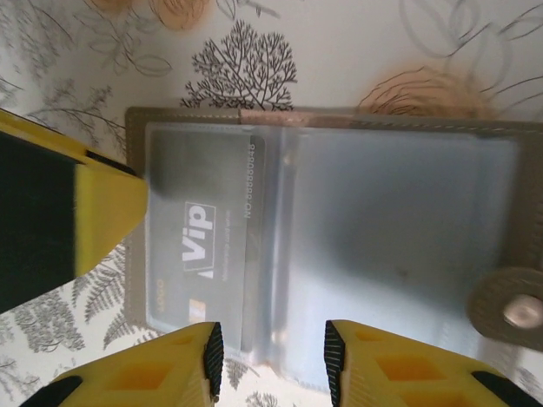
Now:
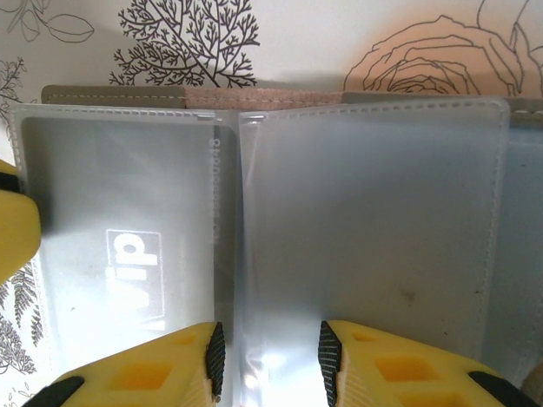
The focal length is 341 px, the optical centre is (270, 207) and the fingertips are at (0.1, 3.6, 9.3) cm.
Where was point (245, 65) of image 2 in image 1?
[285, 96]
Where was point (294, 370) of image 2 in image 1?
[312, 330]
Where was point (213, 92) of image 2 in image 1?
[261, 113]
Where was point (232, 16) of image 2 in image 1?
[278, 62]
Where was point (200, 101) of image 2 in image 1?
[251, 120]
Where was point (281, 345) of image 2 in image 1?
[302, 306]
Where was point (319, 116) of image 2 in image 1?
[338, 131]
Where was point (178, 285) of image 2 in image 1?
[223, 245]
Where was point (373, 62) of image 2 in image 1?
[377, 96]
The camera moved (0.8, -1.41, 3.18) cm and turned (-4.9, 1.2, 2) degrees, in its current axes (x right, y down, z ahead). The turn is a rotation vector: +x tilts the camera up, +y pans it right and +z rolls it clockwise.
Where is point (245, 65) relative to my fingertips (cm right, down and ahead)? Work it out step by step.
In image 1: (285, 96)
Lens distortion: small
Corrected for the turn = (285, 96) rotated by (4.9, -1.2, -2) degrees = (274, 62)
Shift in x = 274 - 245 = 29 px
Pixels from centre = 274 - 270 = 4 px
Depth = (focal length × move right - pixels from centre × move ahead) / shift = (341 × 0.8 - 4 × 3.18) / 29 = (272.8 - 12.72) / 29 = 260.08 / 29 = 9.0 cm
Right of the camera = (x - centre x) × depth / focal length = (245 - 270) × 9.0 / 341 = -0.7 cm
Down from the camera = (y - centre y) × depth / focal length = (65 - 207) × 9.0 / 341 = -3.7 cm
From the fingertips = (right, down, depth) - fingertips = (-0.7, -3.7, 9.0) - (0.1, 3.6, 9.3) = (-0.8, -7.3, -0.3) cm
Between the fingers? no
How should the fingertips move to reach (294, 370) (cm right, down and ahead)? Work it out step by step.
In image 1: (312, 330)
Lens distortion: small
Corrected for the turn = (312, 330) rotated by (4.9, -1.2, -2) degrees = (307, 296)
Shift in y = 296 - 370 = -74 px
Pixels from centre = 296 - 207 = 89 px
Depth = (focal length × move down - pixels from centre × move ahead) / shift = (341 × (-1.41) - 89 × 3.18) / (-74) = (-480.81 - 283.02) / (-74) = -763.83 / (-74) = 10.3 cm
Right of the camera = (x - centre x) × depth / focal length = (294 - 270) × 10.3 / 341 = 0.7 cm
Down from the camera = (y - centre y) × depth / focal length = (370 - 207) × 10.3 / 341 = 4.9 cm
From the fingertips = (right, down, depth) - fingertips = (0.7, 4.9, 10.3) - (0.1, 3.6, 9.3) = (0.6, 1.3, 1.0) cm
Between the fingers? maybe
